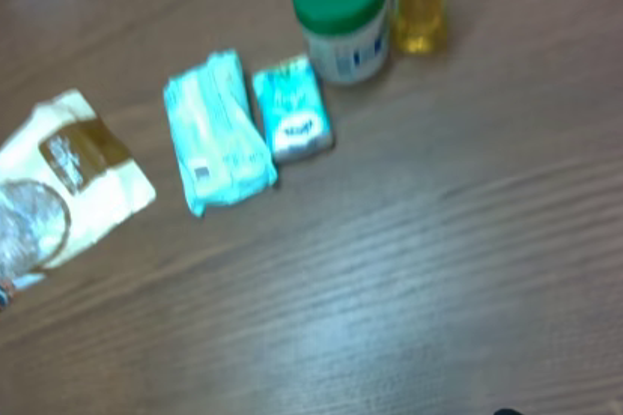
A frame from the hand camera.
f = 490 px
Quick check: width of the tissue packet @ (221,151)? Roughly is fine.

The physical width of the tissue packet @ (221,151) comes out to 70 mm.

From where this photo was taken, how far away is the tissue packet @ (221,151)? Roughly is fine.

The camera's distance to the tissue packet @ (221,151) comes out to 402 mm.

What's the span of the tissue packet @ (221,151) along its longest direction? Roughly is fine.

The true length of the tissue packet @ (221,151), not its pixel size, is 122 mm.

